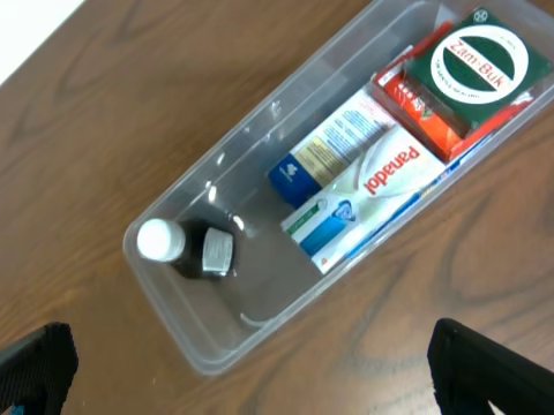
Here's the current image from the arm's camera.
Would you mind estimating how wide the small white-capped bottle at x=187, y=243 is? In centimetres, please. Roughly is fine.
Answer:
4 centimetres
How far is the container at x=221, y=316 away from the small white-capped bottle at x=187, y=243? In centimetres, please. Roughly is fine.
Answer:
11 centimetres
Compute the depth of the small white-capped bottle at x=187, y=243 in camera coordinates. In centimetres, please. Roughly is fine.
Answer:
29 centimetres
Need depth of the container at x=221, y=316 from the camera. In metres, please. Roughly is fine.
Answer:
0.36 metres
